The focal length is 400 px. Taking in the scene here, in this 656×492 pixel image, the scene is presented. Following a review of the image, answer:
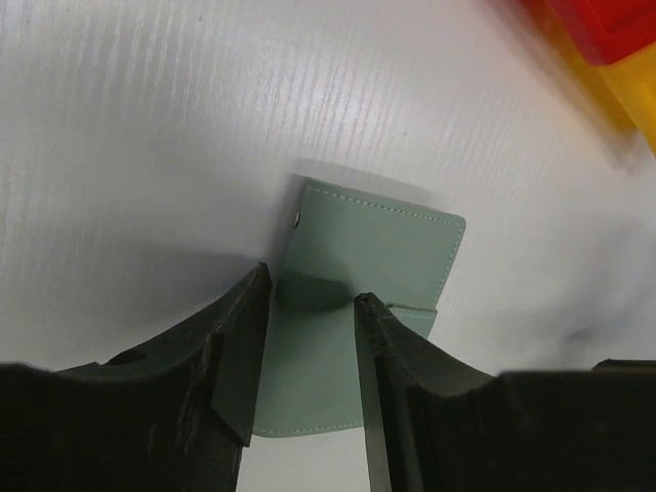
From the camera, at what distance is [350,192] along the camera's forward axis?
144mm

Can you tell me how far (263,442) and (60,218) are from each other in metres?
0.129

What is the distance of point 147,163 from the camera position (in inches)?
4.74

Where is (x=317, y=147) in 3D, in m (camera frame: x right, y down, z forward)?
(-0.005, -0.038, 0.145)

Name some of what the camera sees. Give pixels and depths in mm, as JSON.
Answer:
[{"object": "closed wallet", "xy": [375, 255], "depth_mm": 156}]

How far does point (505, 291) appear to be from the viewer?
235mm

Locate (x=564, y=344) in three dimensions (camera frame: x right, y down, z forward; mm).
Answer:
(174, 70, 296)

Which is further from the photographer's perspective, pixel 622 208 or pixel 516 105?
pixel 622 208

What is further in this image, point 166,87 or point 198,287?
point 198,287

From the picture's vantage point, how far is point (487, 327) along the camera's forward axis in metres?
0.239

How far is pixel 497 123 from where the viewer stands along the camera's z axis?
184 mm

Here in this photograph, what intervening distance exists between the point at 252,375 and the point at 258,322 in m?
0.017

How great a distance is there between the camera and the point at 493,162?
0.192m

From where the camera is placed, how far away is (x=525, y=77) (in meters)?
0.183

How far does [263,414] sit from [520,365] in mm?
196

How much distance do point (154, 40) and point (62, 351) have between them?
0.099m

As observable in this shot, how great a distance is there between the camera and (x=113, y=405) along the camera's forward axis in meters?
0.044
